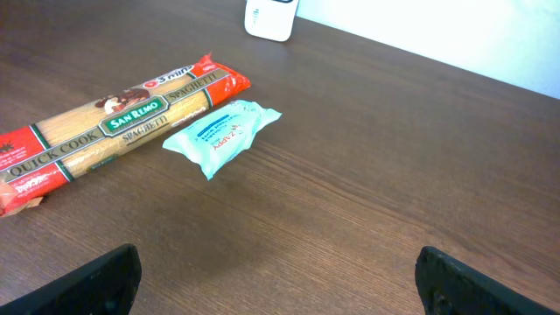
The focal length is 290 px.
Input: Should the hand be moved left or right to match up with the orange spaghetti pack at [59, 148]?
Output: Left.
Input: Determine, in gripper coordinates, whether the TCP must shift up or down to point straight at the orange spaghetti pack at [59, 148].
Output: Down.
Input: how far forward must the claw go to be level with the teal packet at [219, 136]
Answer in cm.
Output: 23.3 cm.
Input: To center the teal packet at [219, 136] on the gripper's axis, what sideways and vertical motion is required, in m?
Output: Left 0.068 m; down 0.043 m.
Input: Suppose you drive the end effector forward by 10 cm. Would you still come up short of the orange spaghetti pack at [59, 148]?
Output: Yes.
